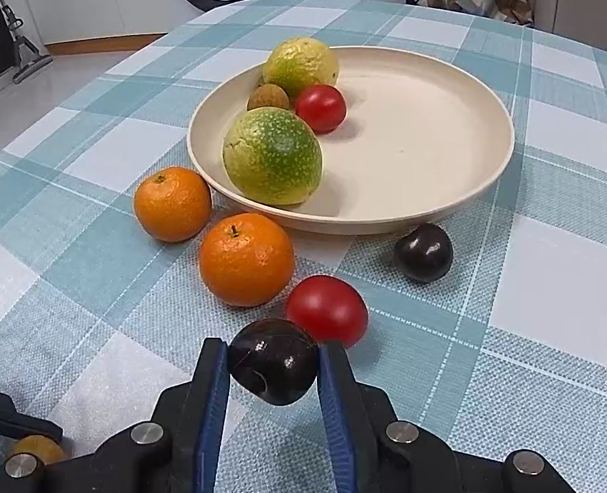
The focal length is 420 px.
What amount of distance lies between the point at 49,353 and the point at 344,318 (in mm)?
145

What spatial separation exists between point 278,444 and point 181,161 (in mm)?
194

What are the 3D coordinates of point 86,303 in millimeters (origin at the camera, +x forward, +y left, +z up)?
(196, 112, -29)

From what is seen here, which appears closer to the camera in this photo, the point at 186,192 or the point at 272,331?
the point at 272,331

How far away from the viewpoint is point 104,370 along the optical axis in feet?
0.556

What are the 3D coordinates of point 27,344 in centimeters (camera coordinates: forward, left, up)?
(18.0, 14.2, -5.1)

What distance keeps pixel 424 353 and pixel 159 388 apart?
4.36 inches

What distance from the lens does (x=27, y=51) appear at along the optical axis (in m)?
1.855

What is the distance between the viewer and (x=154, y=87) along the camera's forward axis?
0.360m

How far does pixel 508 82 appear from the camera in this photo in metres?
0.311

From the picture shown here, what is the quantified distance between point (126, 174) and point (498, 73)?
0.317m

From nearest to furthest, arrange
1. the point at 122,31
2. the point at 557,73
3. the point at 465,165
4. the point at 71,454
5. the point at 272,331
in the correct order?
the point at 272,331 → the point at 71,454 → the point at 465,165 → the point at 557,73 → the point at 122,31

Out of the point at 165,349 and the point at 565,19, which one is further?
the point at 565,19

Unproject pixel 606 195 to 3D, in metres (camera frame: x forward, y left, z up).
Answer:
(0.214, -0.192, 0.032)

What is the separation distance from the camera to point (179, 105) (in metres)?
0.326

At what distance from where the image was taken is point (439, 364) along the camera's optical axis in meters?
0.160

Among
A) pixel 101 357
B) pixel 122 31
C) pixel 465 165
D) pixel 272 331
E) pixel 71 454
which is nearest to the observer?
pixel 272 331

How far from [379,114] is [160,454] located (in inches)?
10.03

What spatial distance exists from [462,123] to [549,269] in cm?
11.8

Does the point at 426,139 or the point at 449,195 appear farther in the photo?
the point at 426,139

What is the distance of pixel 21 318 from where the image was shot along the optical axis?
19.2 centimetres

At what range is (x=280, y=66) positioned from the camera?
26.5 centimetres

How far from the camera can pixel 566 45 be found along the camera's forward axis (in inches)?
14.67
